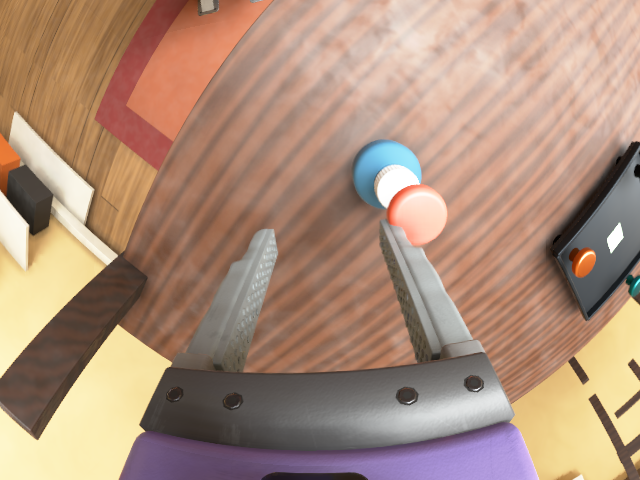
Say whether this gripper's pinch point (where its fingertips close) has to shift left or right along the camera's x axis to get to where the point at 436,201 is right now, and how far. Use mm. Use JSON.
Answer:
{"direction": "right", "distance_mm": 57}

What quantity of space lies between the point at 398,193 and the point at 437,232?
3.1 cm

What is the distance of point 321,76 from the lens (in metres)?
0.220

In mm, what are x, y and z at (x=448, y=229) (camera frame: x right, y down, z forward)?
(132, -11, 277)

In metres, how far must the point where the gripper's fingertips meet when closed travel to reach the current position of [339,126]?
0.121

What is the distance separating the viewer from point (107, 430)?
66.5cm

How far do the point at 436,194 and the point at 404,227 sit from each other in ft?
0.082

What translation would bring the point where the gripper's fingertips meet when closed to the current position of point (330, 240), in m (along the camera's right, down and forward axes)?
(0.006, 0.002, 0.120)

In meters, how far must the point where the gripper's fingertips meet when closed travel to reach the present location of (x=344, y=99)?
0.135

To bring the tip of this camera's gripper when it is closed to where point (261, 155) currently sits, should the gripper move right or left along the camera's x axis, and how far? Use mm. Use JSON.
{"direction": "left", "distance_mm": 58}

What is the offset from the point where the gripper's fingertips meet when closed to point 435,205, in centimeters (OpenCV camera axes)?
(5.7, -1.7, -2.4)

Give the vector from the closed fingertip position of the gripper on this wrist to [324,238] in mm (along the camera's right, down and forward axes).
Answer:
(0, 0, 119)

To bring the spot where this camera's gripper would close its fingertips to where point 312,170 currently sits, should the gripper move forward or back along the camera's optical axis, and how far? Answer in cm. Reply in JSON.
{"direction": "forward", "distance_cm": 8.9}

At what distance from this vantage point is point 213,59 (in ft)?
2.787

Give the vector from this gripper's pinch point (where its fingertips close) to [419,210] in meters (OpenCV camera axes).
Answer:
(0.048, -0.014, -0.022)

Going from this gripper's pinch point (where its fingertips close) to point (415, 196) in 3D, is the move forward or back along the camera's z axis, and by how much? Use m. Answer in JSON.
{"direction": "back", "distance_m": 0.025}

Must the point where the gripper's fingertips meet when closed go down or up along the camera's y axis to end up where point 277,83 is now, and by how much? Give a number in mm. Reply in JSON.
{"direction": "up", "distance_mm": 134}

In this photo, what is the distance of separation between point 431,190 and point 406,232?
0.027 metres

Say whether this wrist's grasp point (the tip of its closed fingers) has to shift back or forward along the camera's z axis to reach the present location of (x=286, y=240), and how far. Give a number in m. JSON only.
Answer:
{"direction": "forward", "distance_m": 0.122}

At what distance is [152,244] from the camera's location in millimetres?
300
